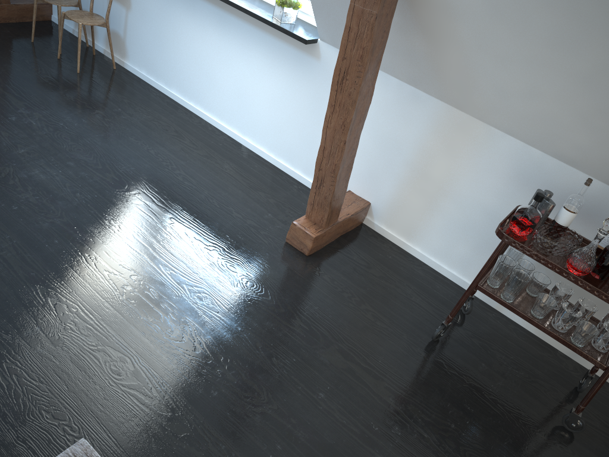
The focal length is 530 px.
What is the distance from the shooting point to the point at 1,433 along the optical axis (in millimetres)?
1832

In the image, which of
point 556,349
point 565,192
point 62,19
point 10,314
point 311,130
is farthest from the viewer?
point 62,19

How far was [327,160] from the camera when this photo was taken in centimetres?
278

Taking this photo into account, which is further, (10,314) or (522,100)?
(522,100)

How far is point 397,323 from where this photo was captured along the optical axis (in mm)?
2803

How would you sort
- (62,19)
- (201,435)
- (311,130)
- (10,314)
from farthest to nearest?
(62,19)
(311,130)
(10,314)
(201,435)

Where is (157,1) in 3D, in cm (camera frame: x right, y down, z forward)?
(-110, -171, 397)

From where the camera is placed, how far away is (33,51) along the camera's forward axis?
4262 mm

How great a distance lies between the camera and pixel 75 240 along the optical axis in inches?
105

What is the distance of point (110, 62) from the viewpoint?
4.48 metres

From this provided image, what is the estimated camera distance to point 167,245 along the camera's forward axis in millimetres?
2823

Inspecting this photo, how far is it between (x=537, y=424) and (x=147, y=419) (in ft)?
5.83

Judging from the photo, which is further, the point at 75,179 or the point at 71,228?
the point at 75,179

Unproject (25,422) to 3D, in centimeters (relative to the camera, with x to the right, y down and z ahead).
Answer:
(-100, 69, 188)

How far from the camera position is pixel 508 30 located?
85.0 inches

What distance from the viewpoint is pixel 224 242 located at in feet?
9.73

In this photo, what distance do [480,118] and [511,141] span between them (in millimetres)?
201

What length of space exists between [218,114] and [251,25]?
0.74m

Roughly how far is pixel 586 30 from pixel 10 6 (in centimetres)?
455

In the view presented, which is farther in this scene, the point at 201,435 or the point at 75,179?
the point at 75,179

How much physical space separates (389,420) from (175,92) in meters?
3.04

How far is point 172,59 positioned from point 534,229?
2954 mm

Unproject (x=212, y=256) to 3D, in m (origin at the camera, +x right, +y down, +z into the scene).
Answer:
(-0.50, 0.15, 2.84)
